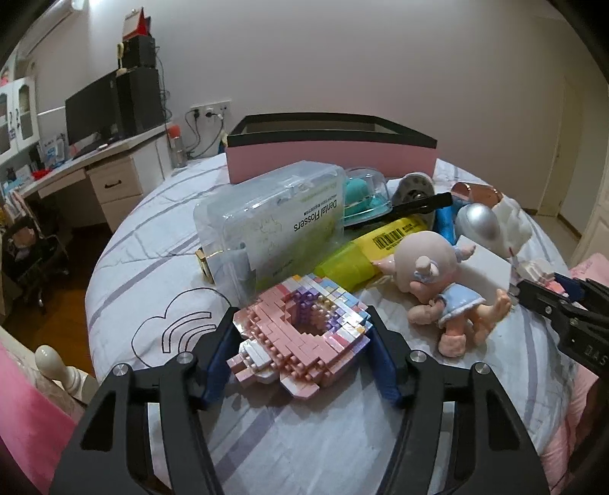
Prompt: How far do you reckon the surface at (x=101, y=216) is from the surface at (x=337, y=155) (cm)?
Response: Close to 212.1 cm.

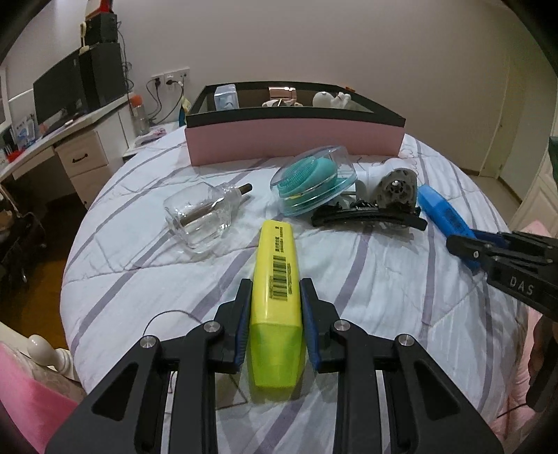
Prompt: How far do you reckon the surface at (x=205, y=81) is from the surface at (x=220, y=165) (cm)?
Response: Close to 119.0 cm.

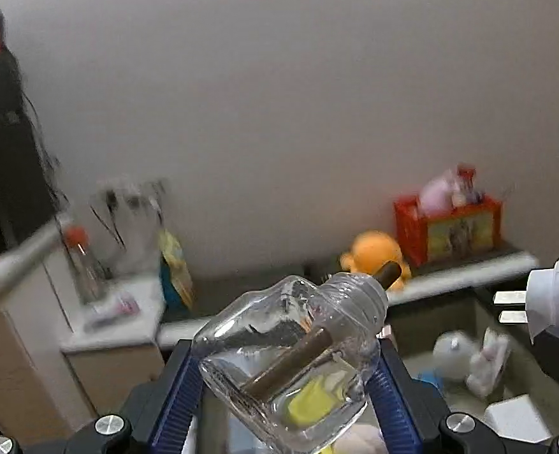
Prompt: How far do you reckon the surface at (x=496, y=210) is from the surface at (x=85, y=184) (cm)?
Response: Close to 136.1 cm.

